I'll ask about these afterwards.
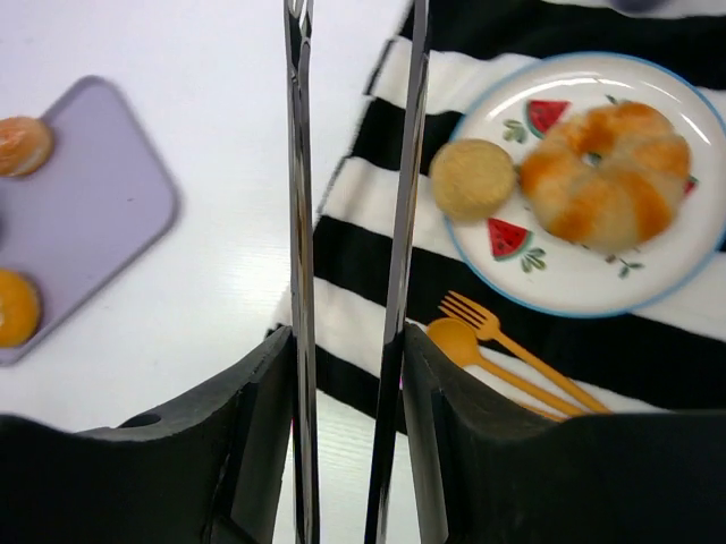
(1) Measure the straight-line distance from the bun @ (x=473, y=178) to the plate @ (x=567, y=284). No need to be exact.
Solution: 108mm.
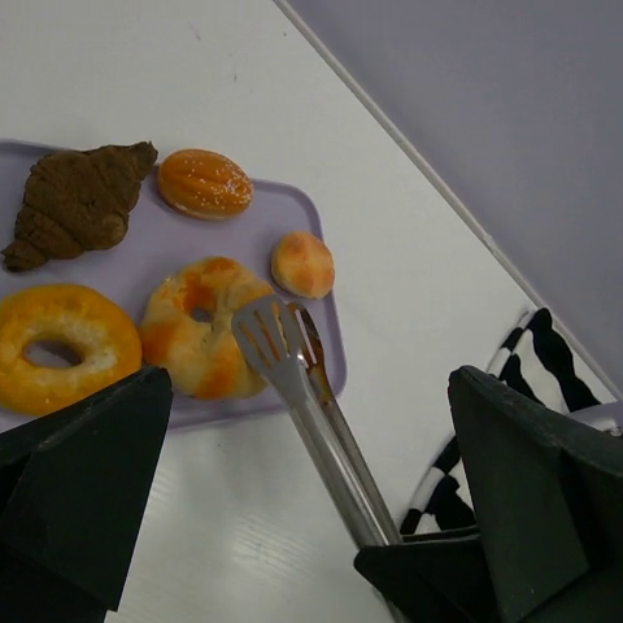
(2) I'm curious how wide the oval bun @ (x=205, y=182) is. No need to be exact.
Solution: 55mm.
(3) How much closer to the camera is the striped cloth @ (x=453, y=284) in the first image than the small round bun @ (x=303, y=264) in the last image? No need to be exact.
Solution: 98mm.
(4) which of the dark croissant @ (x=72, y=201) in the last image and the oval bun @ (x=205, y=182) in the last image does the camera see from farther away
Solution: The oval bun.
